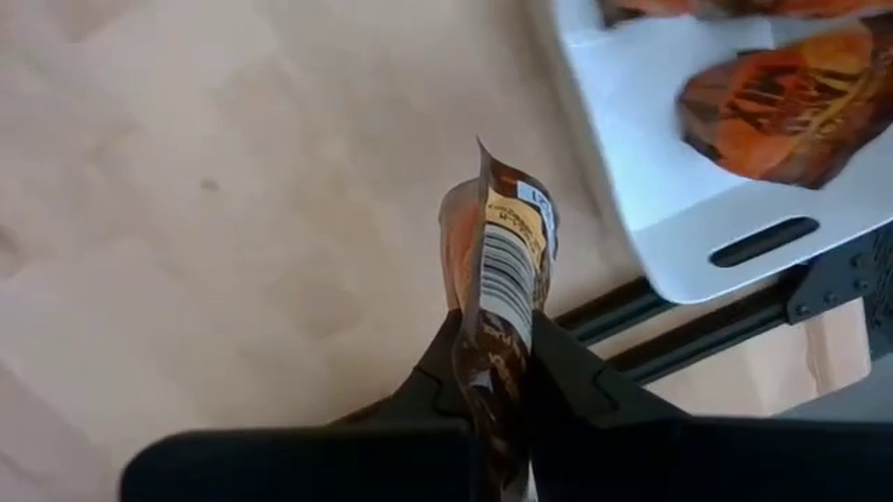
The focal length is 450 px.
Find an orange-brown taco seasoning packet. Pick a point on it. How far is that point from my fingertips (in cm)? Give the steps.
Where the fingertips would meet: pixel (492, 331), depth ≈ 10.9 cm
Orange-brown taco seasoning packet: pixel (789, 106), depth ≈ 20.4 cm
Forward = object depth - fingertip depth = 20.4 - 10.9 = 9.5 cm
Right of the fingertips ≈ 14.5 cm
Down from the fingertips ≈ -8.6 cm
Distance = √(forward² + right² + down²) = √(9.5² + 14.5² + (-8.6)²) = 19.4 cm
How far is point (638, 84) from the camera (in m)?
0.26
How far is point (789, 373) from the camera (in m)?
0.36
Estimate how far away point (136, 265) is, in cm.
28.3
